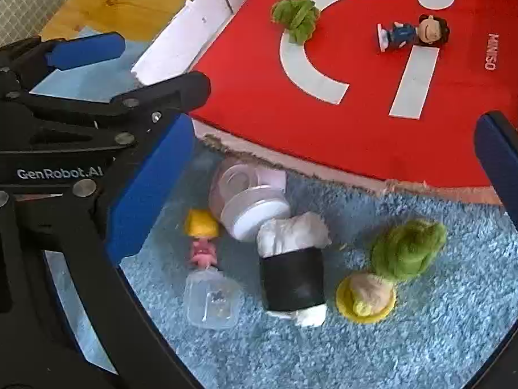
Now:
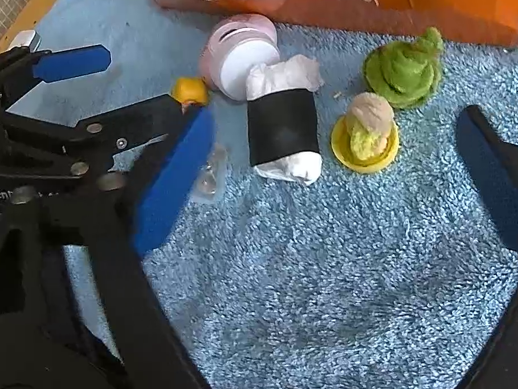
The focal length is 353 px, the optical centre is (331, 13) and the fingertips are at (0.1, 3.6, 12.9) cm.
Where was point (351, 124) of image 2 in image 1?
[355, 293]
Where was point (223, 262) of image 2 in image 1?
[239, 372]
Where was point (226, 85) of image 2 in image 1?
[238, 234]
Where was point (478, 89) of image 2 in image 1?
[474, 252]
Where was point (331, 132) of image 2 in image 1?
[336, 288]
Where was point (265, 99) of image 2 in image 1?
[276, 258]
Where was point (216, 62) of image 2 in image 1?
[228, 211]
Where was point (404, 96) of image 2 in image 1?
[404, 277]
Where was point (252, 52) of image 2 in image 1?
[263, 210]
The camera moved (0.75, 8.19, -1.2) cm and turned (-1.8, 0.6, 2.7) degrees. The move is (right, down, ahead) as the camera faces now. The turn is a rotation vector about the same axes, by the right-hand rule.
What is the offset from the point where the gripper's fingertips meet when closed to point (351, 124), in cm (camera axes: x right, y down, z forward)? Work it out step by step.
Match in image 1: (355, 293)
Lens distortion: too large to triangulate
Estimated depth ~ 14.7 cm
Right of the camera ~ 0.9 cm
Down from the camera ~ 4.8 cm
From the fingertips = (right, down, depth) - fingertips = (0.9, 4.8, 14.7) - (0.1, 3.6, 12.9) = (0.8, 1.2, 1.8) cm
Would closing now pinch that exact spot? maybe
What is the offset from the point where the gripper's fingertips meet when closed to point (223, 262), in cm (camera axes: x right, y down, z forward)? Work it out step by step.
Match in image 1: (239, 372)
Lens distortion: too large to triangulate
Estimated depth ~ 13.0 cm
Right of the camera ~ -5.1 cm
Down from the camera ~ 11.7 cm
From the fingertips = (right, down, depth) - fingertips = (-5.1, 11.7, 13.0) - (0.1, 3.6, 12.9) = (-5.2, 8.1, 0.1) cm
Would closing now pinch that exact spot? no
